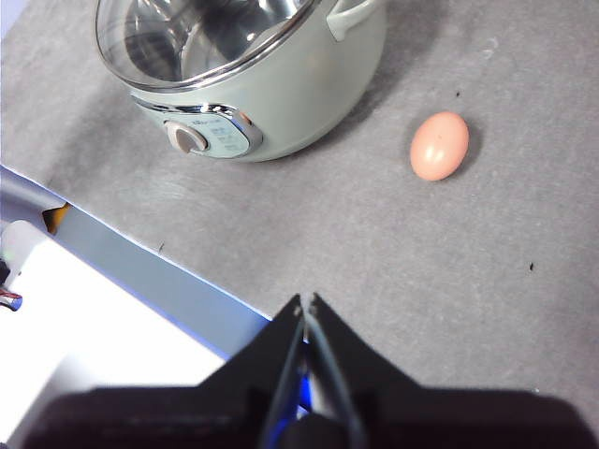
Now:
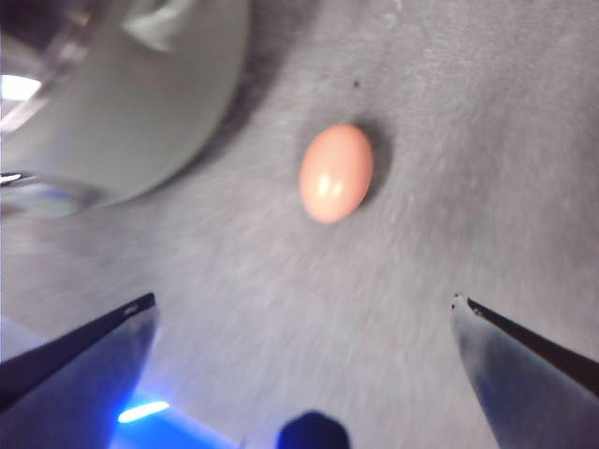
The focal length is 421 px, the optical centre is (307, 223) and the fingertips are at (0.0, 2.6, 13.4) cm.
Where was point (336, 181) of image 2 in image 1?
[439, 150]
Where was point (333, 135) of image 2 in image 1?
[439, 118]
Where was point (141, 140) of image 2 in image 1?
[305, 103]
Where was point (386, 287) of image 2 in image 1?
[468, 237]
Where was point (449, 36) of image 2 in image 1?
[533, 66]
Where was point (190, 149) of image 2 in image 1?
[328, 124]
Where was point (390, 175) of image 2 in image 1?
[479, 157]
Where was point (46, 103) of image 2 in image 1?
[261, 58]
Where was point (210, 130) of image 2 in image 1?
[344, 114]
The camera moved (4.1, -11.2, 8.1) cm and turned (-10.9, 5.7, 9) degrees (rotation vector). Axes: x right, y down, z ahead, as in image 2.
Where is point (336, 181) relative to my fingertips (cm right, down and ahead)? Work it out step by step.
Match in image 1: (439, 150)
Lens distortion: small
With the camera's turn undone = (439, 150) rotated by (10.9, -5.7, -9) degrees = (381, 49)
Disparity in y = 49 - 181 = -132 px
Pixels from centre = 49 - 223 = -174 px
Depth = (focal length * move down - pixels from centre * move ahead) / disparity = (421 * (-11.2) - (-174) * 8.1) / (-132) = (-4715.2 - (-1409.4)) / (-132) = -3305.8 / (-132) = 25.0 cm
Right of the camera = (x - centre x) * depth / focal length = (336 - 307) * 25.0 / 421 = 1.7 cm
Down from the camera = (y - centre y) * depth / focal length = (181 - 223) * 25.0 / 421 = -2.5 cm
Offset = (right, down, depth) - fingertips = (1.7, -2.5, 25.0) - (0.0, 2.6, 13.4) = (1.7, -5.1, 11.6) cm
Between the fingers? no
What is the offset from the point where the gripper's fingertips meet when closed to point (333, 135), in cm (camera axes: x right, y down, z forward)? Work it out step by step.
Match in image 1: (439, 118)
Lens distortion: small
With the camera's turn undone = (439, 118) rotated by (10.9, -5.7, -9) degrees = (377, 14)
Disparity in y = 14 - 135 = -121 px
Pixels from centre = 14 - 223 = -209 px
Depth = (focal length * move down - pixels from centre * move ahead) / disparity = (421 * (-11.2) - (-209) * 8.1) / (-121) = (-4715.2 - (-1692.9)) / (-121) = -3022.3 / (-121) = 25.0 cm
Right of the camera = (x - centre x) * depth / focal length = (333 - 307) * 25.0 / 421 = 1.5 cm
Down from the camera = (y - centre y) * depth / focal length = (135 - 223) * 25.0 / 421 = -5.2 cm
Offset = (right, down, depth) - fingertips = (1.5, -5.2, 25.0) - (0.0, 2.6, 13.4) = (1.5, -7.8, 11.6) cm
Between the fingers? no
